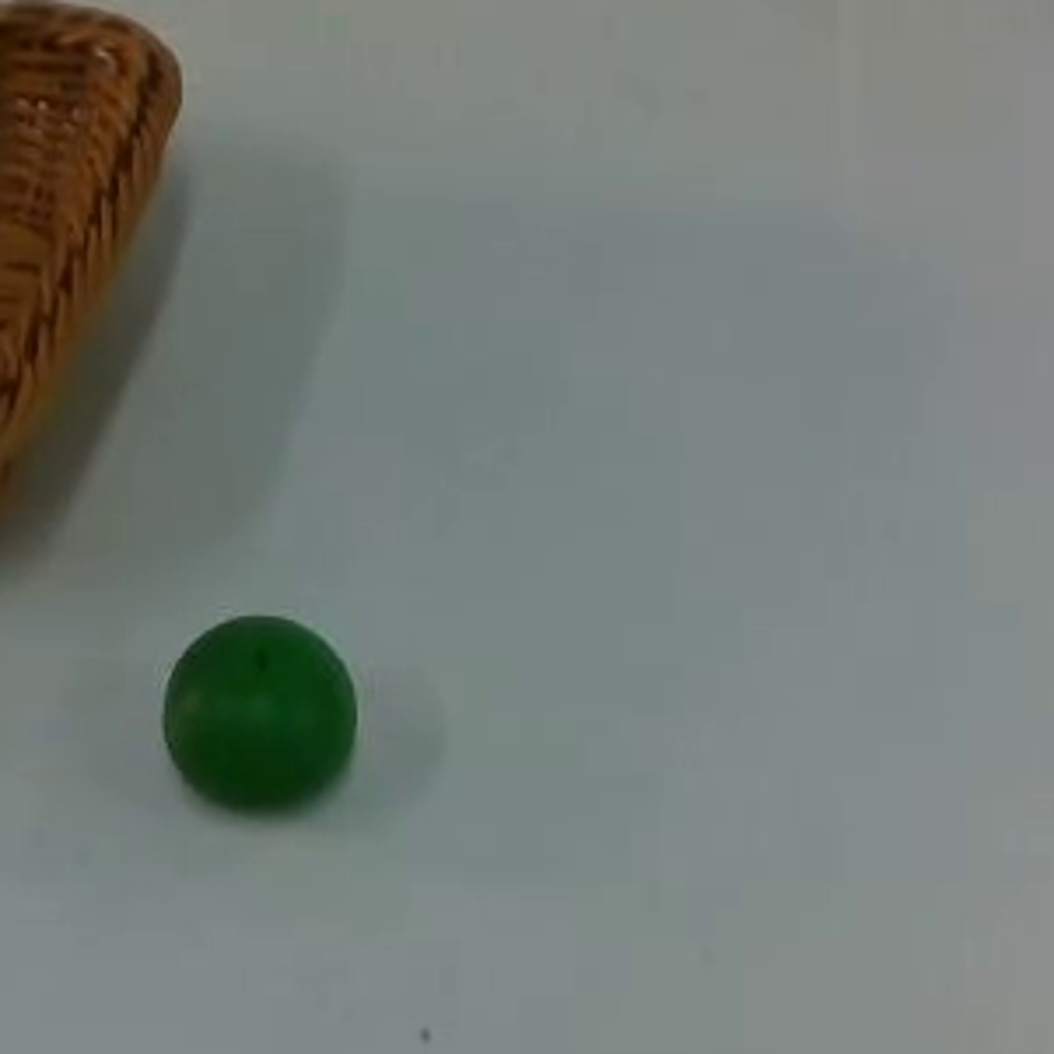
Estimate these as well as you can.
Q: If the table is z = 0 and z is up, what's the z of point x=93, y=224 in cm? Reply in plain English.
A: Point x=93, y=224 is 6.1 centimeters above the table.
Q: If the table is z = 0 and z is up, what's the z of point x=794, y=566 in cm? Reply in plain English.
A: Measured up from the table, point x=794, y=566 is at 0.0 centimeters.
